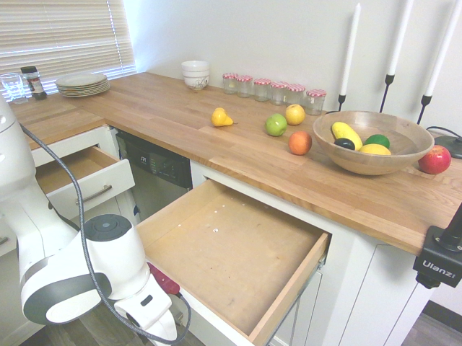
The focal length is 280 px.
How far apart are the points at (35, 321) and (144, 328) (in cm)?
15.6
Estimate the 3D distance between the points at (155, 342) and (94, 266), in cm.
18.4
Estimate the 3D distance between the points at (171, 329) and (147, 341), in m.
0.153
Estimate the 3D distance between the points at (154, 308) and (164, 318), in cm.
3.3
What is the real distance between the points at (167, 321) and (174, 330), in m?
0.030
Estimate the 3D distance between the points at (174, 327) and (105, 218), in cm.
23.7
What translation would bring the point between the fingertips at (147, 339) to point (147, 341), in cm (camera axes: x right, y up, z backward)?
0.4, 0.6, 1.5
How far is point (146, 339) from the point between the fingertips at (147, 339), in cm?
2.8
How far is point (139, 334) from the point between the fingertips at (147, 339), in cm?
3.8
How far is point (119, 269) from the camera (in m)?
0.434
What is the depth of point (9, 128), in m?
0.280
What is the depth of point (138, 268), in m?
0.464
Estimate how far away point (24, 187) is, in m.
0.304
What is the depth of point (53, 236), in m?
0.461
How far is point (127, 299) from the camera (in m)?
0.471
